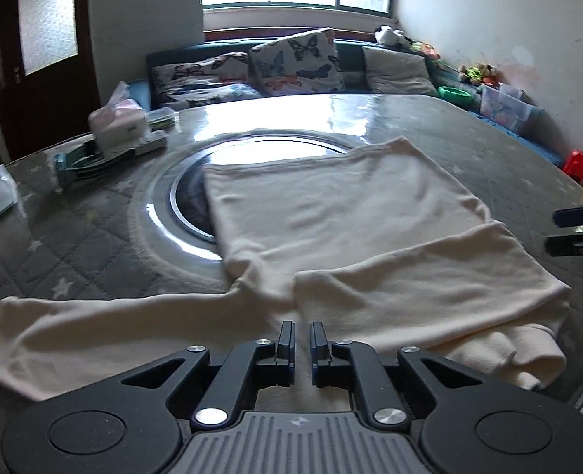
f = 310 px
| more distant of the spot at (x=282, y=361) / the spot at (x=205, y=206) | the spot at (x=205, y=206) |
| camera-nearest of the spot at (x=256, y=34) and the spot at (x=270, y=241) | the spot at (x=270, y=241) |
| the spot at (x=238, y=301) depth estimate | 187 millimeters |
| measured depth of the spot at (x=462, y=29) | 1909 millimeters |
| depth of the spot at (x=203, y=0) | 2013 millimeters |
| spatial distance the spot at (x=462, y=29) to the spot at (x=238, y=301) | 2955 millimeters |
